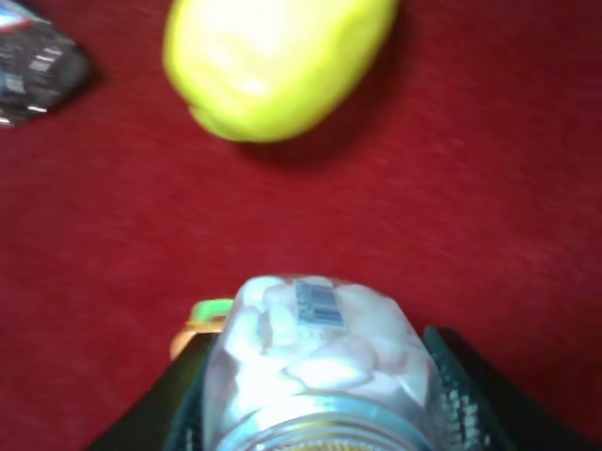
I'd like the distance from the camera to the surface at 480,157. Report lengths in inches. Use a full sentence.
Relative to the camera, the surface at 480,157 sits at a depth of 8.7 in.

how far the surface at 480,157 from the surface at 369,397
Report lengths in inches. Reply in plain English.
Straight-line distance, the surface at 480,157 to the surface at 369,397: 6.1 in.

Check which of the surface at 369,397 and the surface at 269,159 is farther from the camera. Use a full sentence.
Of the surface at 369,397 and the surface at 269,159, the one sitting further away is the surface at 269,159.

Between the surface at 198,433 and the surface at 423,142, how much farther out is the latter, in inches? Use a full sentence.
Seen from the camera, the surface at 423,142 lies further off than the surface at 198,433 by about 4.6 in.

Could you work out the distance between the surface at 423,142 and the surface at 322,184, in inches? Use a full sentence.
The actual distance between the surface at 423,142 and the surface at 322,184 is close to 1.7 in.

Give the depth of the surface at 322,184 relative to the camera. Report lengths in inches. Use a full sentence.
From the lens, the surface at 322,184 is about 8.7 in away.

